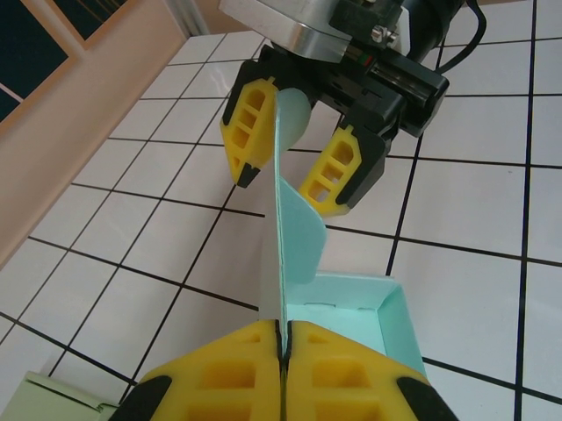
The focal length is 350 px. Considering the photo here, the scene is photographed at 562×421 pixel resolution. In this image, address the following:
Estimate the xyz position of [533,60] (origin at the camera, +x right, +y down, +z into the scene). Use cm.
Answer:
(29.0, -17.3, 39.3)

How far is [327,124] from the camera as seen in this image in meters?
0.440

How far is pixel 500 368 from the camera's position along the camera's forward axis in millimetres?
241

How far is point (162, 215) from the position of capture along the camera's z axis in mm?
440

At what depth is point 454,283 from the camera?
28.3 centimetres

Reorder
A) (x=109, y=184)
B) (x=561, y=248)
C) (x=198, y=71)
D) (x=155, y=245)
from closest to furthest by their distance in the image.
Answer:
(x=561, y=248), (x=155, y=245), (x=109, y=184), (x=198, y=71)

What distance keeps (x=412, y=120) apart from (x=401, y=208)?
0.564 ft

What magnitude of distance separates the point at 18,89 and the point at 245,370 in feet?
1.991

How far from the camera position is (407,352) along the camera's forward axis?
24.5 centimetres

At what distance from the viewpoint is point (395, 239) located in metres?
0.321

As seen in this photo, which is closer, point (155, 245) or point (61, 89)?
point (155, 245)

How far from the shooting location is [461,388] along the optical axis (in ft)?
0.792

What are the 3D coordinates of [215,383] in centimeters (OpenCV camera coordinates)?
(-1.3, 3.5, 7.1)

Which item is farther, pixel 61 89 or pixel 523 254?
pixel 61 89

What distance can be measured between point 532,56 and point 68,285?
0.611 meters

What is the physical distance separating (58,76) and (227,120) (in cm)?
49.7

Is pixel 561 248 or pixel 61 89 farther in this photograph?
pixel 61 89

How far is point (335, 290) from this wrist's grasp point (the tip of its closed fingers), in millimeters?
181

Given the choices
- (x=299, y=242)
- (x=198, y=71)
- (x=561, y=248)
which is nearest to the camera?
(x=299, y=242)

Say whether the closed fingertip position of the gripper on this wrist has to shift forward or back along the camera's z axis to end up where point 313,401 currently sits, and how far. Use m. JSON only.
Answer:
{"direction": "back", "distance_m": 0.037}

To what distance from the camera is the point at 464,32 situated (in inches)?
17.93

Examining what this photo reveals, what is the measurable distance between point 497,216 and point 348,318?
0.534ft

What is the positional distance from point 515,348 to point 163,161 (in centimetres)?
45.6

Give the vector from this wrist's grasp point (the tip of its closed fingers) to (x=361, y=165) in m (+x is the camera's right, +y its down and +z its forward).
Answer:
(0.038, -0.057, 0.074)

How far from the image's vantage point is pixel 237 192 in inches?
16.54

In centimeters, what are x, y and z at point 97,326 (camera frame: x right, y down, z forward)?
(-19.6, 12.3, 37.1)

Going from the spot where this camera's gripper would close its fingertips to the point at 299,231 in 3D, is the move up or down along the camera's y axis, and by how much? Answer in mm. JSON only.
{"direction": "up", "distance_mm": 23}
